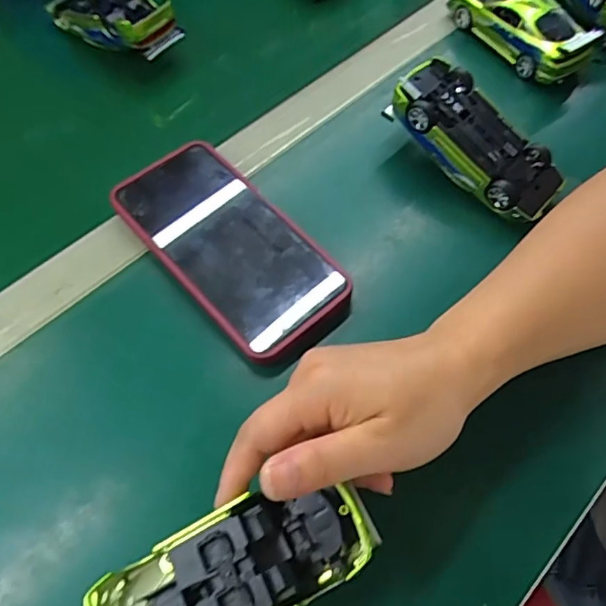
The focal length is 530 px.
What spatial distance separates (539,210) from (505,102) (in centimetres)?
13.1

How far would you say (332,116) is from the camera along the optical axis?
16.27 inches

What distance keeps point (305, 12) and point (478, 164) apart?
27.0 centimetres

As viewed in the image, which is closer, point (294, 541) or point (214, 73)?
point (294, 541)

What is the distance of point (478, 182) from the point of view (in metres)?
0.350

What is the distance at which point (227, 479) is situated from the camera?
246 mm

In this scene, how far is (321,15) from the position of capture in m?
0.508

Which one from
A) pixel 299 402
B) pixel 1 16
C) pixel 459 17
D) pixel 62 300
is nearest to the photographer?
pixel 299 402

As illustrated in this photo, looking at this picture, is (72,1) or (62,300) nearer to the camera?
(62,300)

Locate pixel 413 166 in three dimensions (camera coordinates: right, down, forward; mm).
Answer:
(83, -102, 390)

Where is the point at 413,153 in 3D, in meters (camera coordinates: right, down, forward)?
(0.083, -0.110, 0.388)

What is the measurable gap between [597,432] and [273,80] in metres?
0.369

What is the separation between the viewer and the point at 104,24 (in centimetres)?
42.3

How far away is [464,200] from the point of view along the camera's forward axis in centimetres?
36.9

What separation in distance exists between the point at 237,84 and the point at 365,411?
0.346 metres

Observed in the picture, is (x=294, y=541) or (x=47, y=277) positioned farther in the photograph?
(x=47, y=277)

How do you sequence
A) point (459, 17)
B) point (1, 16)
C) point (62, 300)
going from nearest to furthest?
point (62, 300)
point (459, 17)
point (1, 16)

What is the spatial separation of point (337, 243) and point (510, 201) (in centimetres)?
12.2

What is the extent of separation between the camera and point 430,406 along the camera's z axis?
0.770 ft

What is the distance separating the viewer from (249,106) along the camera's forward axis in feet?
1.555

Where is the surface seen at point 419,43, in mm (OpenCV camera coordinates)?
(102, -224, 455)

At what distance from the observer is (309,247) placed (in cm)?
33.8

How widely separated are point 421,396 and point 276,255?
142 mm
